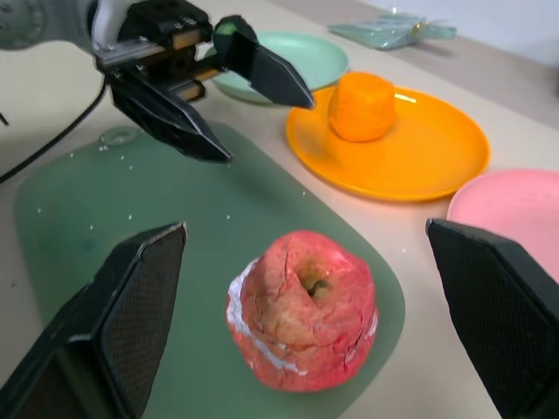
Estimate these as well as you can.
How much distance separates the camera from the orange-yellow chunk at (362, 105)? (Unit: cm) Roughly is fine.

about 33 cm

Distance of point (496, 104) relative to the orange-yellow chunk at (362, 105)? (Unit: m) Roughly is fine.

about 0.22 m

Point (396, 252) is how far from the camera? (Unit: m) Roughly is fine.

about 0.26 m

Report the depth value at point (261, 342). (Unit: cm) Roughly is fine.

about 16 cm

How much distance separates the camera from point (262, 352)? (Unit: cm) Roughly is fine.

about 16 cm

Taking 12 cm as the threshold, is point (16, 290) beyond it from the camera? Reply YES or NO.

YES

